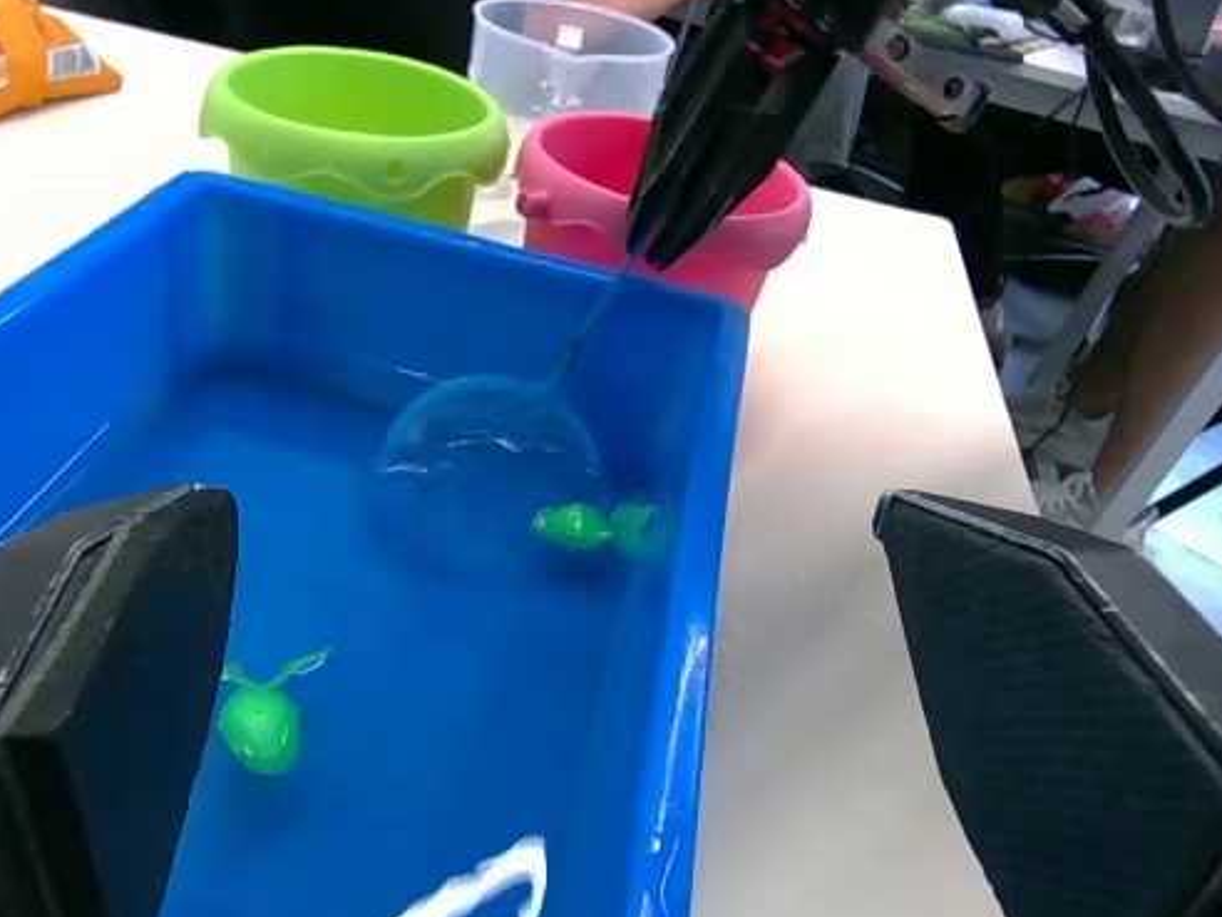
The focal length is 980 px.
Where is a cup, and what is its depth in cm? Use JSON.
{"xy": [420, 113], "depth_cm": 42.7}
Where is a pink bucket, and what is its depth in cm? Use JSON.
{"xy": [763, 237], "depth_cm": 31.1}
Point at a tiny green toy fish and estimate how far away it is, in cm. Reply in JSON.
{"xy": [262, 719], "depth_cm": 22.0}
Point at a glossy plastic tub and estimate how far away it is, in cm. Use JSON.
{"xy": [239, 336], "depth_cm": 34.7}
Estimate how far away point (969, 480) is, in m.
0.409
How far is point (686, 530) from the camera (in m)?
0.215
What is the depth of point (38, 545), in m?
0.071
